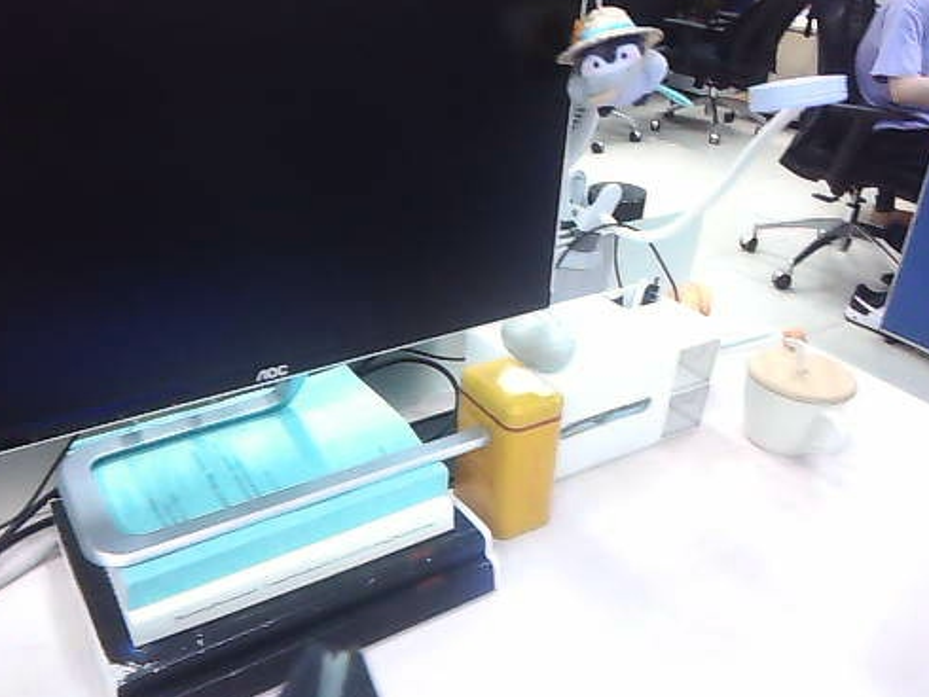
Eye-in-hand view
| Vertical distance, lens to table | 20.5 inches |
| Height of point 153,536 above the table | 4.1 inches |
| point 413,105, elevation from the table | 14.6 inches |
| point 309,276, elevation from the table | 10.1 inches |
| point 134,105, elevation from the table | 15.3 inches |
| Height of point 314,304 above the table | 9.2 inches |
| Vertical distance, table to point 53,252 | 12.1 inches |
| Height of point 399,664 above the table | 0.0 inches |
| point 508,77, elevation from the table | 15.1 inches |
